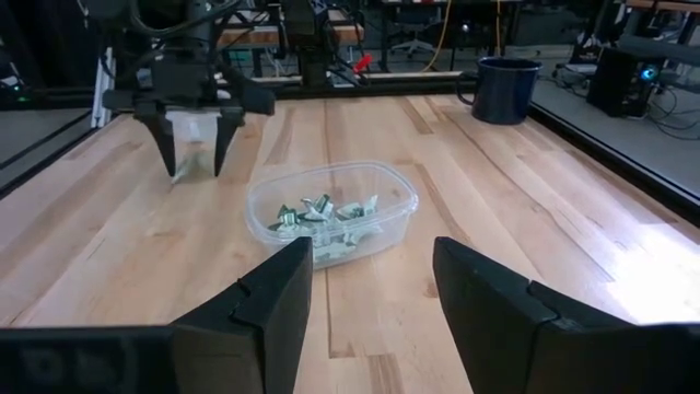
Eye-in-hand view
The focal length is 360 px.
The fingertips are 13.9 centimetres off the tabletop.
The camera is 21.4 centimetres above the tabletop.
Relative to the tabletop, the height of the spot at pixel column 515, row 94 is 4.8 centimetres.
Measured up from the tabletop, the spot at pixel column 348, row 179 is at 1.9 centimetres.
